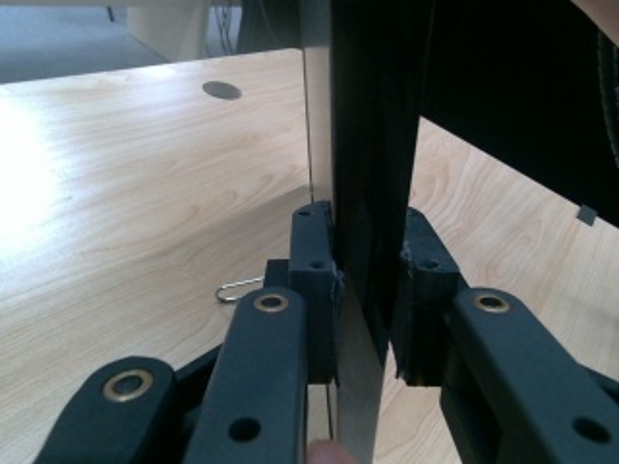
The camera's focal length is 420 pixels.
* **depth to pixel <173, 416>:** 6.0 centimetres
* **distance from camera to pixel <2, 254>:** 27.0 centimetres
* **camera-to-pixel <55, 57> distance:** 175.6 centimetres
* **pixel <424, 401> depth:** 27.2 centimetres
